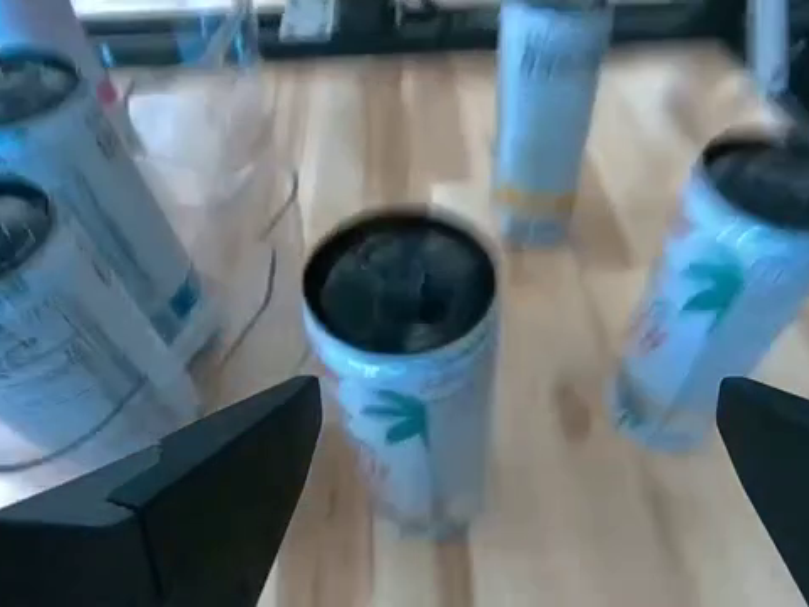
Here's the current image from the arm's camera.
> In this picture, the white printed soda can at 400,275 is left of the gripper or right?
Left
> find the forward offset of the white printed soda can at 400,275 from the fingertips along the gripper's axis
~0.049 meters
